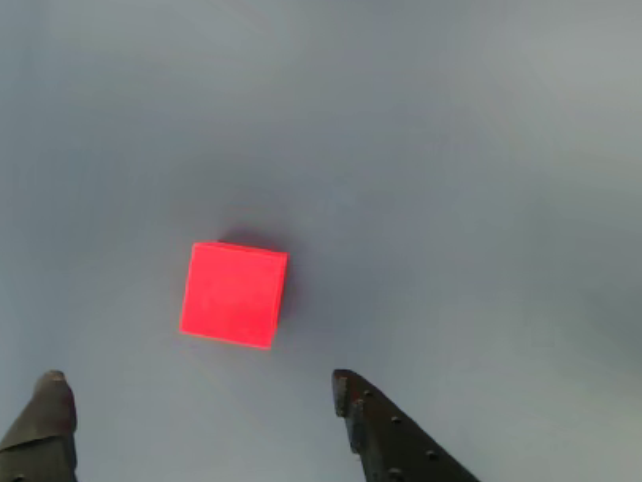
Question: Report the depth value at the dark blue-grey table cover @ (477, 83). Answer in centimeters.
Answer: 19cm

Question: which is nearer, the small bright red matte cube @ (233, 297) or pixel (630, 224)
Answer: The small bright red matte cube @ (233, 297)

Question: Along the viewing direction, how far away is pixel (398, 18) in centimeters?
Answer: 18cm

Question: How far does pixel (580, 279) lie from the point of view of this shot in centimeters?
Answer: 20cm

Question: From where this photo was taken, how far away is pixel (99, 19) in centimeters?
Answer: 18cm

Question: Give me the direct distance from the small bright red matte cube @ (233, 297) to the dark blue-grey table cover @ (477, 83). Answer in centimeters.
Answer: 14cm

